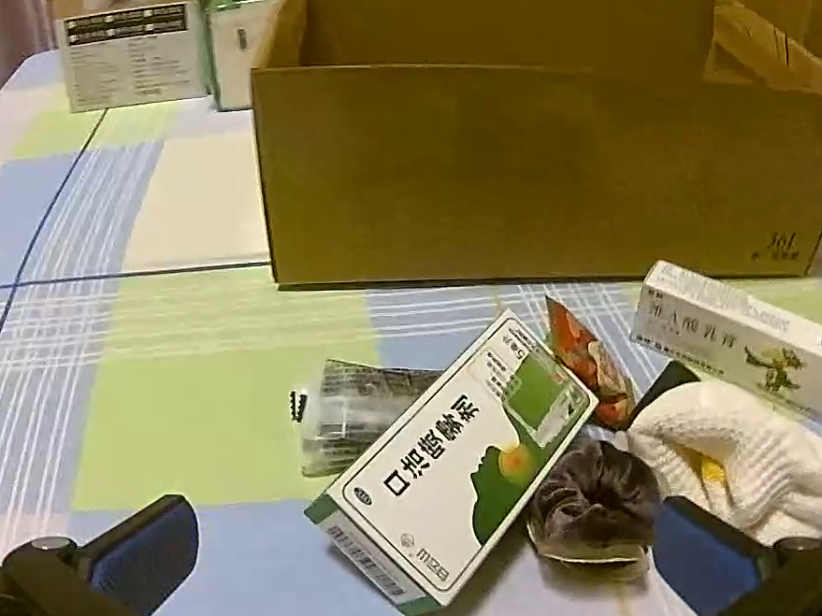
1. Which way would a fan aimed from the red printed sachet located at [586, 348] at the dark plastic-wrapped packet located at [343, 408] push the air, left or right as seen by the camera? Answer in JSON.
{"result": "left"}
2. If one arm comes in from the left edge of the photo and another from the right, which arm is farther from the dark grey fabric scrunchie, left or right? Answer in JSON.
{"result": "left"}
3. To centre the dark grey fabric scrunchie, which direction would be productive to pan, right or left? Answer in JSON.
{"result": "right"}
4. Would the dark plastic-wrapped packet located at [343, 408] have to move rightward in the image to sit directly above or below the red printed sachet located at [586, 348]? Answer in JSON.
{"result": "yes"}
